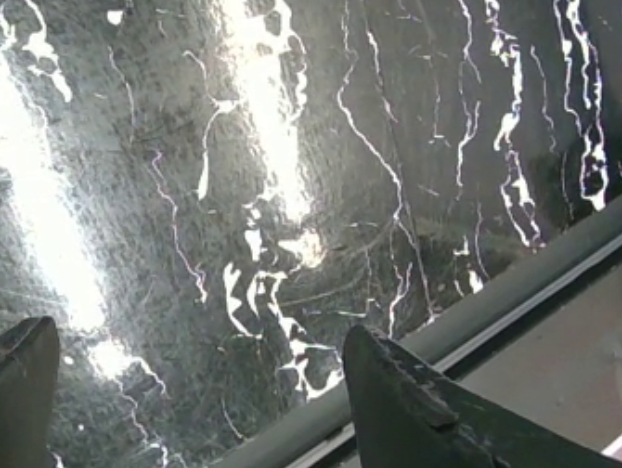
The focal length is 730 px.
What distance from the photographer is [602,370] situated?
48.2 centimetres

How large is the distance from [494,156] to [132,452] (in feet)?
0.775

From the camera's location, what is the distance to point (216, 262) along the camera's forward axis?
0.307 meters

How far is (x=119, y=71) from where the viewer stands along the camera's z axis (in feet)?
0.876

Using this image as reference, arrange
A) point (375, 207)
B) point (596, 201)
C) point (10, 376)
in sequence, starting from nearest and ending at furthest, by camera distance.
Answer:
point (10, 376)
point (375, 207)
point (596, 201)

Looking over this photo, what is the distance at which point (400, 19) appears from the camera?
1.120 feet

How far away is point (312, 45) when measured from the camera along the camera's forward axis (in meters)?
0.316

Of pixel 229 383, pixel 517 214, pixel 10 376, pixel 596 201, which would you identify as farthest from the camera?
pixel 596 201

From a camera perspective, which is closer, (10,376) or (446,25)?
(10,376)

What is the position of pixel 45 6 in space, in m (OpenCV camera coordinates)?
(-0.094, -0.081, 0.247)

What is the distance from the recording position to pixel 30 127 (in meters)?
0.251

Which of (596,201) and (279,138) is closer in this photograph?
(279,138)

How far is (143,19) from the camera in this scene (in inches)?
10.59

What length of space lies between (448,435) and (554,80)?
35.6cm

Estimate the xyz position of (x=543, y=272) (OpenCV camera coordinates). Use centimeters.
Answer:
(13.3, 2.2, 44.1)

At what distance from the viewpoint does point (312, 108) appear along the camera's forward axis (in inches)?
12.67

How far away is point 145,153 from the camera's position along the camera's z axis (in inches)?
10.98

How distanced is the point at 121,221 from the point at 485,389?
0.793 ft

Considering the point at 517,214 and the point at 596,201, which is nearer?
the point at 517,214

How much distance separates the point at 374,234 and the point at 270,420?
0.101m

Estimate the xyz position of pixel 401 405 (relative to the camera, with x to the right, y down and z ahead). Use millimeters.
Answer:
(13, 26, 110)

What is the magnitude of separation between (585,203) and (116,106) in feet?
0.966

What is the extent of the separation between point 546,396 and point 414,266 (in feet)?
0.468
